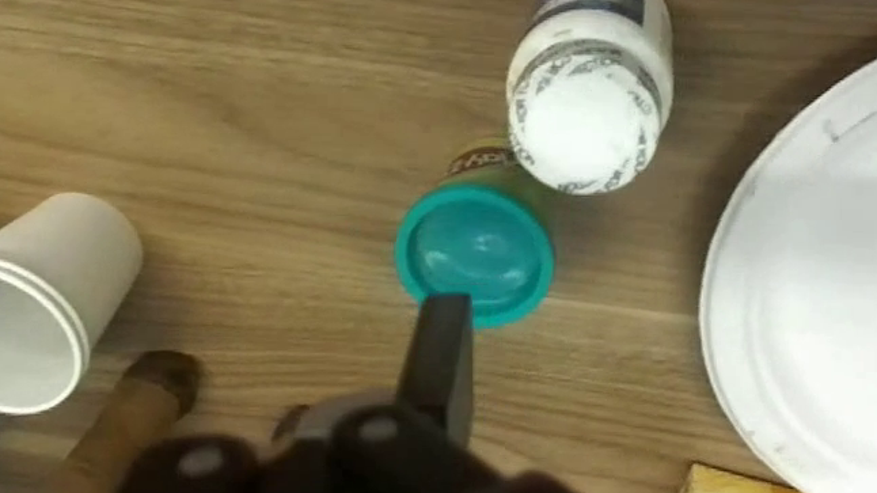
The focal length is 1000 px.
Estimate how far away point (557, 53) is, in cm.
25.3
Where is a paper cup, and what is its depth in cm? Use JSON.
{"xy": [8, 304], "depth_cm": 34.4}
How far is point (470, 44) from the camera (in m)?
0.34
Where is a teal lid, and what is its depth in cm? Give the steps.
Location: (473, 250)
Endpoints: (404, 221), (549, 285)
Size in pixels = √((549 − 404)² + (285 − 221)²) = 158 px
True size ≈ 5.0 cm
Depth = focal length × true size / size in pixels = 1000 × 5.0 / 158 = 31.6 cm
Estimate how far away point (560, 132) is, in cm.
25.7
